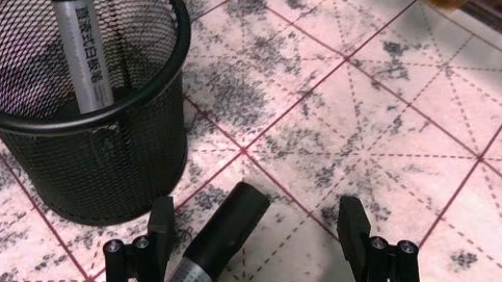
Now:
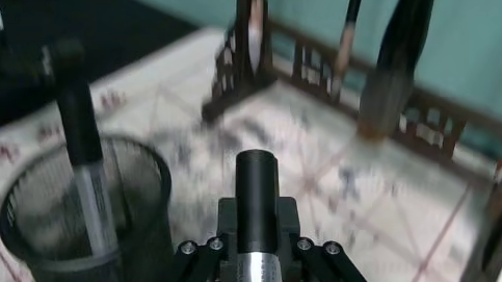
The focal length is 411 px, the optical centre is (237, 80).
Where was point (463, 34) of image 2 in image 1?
out of view
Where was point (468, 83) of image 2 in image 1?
out of view
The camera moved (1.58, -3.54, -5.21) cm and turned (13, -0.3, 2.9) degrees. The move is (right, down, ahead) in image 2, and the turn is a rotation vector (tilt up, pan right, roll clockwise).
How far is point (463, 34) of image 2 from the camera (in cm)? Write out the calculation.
Match in image 1: out of view, so can't triangulate
Depth ≈ 35.9 cm
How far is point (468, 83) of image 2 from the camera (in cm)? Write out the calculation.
Match in image 1: out of view, so can't triangulate
Depth ≈ 37.7 cm
